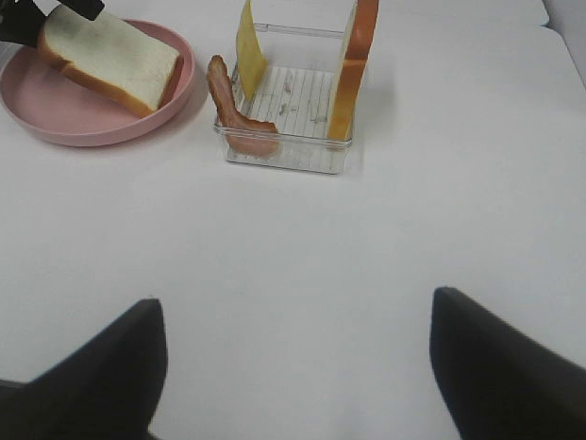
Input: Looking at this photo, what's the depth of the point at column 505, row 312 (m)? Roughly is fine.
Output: roughly 0.38 meters
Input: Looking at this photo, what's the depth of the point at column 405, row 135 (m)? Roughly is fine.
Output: roughly 0.50 meters
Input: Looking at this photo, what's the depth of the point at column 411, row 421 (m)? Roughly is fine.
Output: roughly 0.33 meters
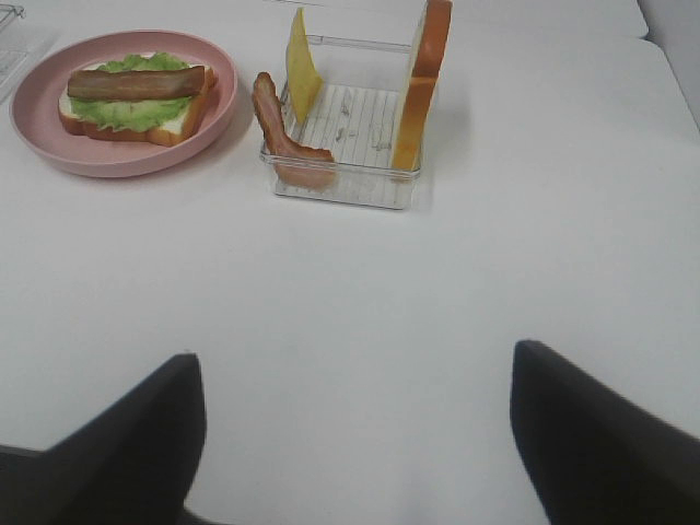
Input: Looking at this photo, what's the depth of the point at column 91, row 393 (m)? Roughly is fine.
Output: roughly 0.36 meters
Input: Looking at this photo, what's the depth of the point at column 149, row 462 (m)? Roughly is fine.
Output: roughly 0.09 meters
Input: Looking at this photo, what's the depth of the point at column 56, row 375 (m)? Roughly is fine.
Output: roughly 0.36 meters
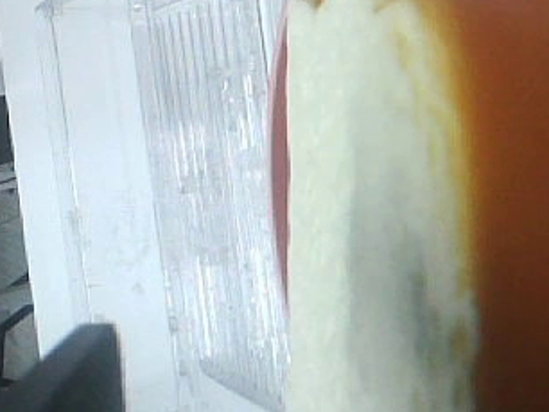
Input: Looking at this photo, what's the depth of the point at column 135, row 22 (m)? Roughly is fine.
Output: roughly 0.29 meters
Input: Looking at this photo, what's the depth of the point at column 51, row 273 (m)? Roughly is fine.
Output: roughly 0.68 meters
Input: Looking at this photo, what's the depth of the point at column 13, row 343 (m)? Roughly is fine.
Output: roughly 3.34 meters
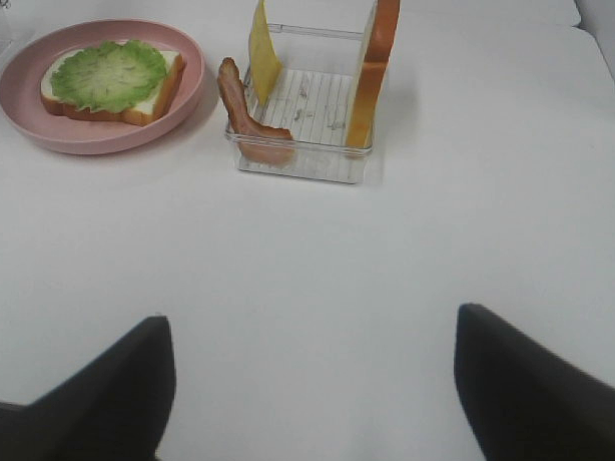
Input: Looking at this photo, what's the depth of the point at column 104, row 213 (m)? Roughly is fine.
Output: roughly 0.44 meters
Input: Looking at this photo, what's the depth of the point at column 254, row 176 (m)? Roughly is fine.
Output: roughly 0.47 meters
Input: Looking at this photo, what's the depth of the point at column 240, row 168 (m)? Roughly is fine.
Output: roughly 0.47 meters
